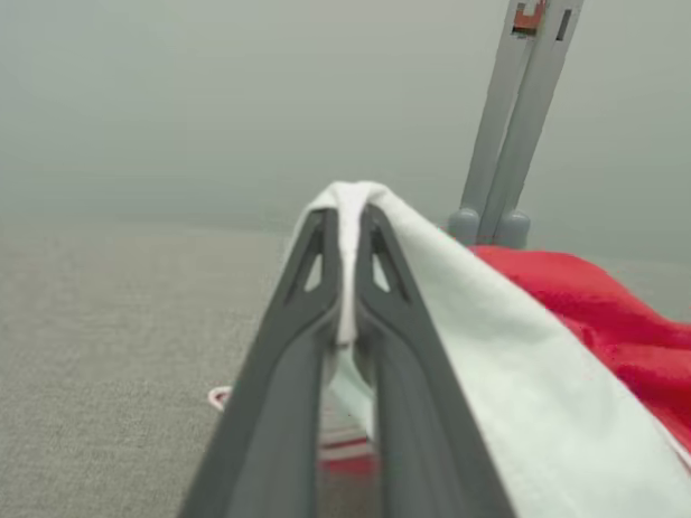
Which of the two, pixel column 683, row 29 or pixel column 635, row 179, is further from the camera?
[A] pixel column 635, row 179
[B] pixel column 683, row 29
[A]
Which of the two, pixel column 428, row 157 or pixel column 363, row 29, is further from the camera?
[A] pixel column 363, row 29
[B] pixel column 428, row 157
[B]
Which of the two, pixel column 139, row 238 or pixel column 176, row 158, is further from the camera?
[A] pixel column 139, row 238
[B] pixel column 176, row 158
[B]
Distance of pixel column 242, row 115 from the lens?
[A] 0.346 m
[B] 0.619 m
[B]
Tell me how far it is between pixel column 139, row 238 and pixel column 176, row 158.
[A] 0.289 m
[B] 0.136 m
[A]
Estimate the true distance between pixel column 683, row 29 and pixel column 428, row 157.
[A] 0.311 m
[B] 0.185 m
[A]
